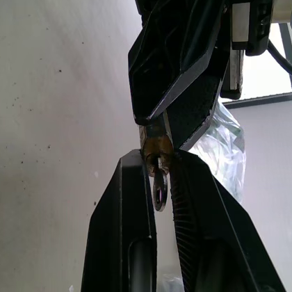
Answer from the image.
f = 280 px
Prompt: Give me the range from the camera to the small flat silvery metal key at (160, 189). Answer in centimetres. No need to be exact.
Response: 8

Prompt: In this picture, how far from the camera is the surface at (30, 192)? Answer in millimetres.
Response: 171

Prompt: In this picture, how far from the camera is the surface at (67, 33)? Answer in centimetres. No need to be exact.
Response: 25

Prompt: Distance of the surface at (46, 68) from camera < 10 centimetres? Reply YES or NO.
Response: NO

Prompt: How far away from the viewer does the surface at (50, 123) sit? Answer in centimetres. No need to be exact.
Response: 20

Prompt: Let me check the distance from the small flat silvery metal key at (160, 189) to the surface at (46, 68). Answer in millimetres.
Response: 167

